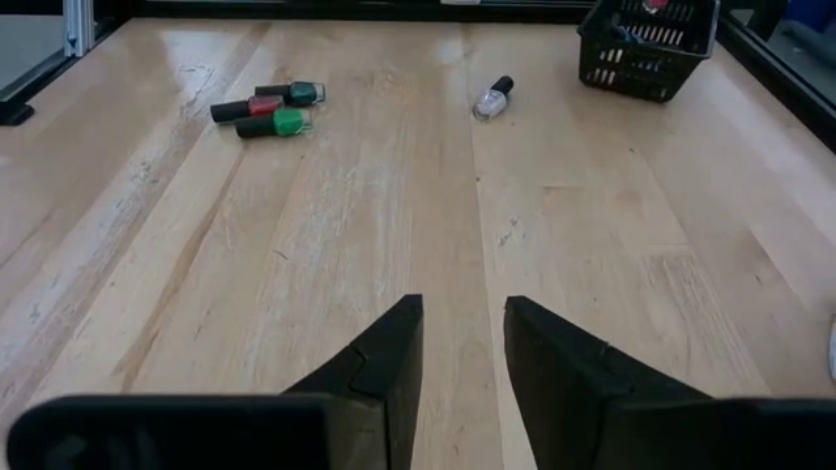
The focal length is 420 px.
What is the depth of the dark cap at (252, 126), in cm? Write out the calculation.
True size ≈ 3.2 cm
Edges: (235, 129), (274, 124)
Apparent size = sqrt((274 - 235)^2 + (129 - 124)^2) = 39 px
Depth = focal length * true size / apparent size = 420 * 3.2 / 39 = 34.5 cm
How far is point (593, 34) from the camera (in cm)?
37.9
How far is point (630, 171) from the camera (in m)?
0.332
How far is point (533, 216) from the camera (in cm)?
29.8
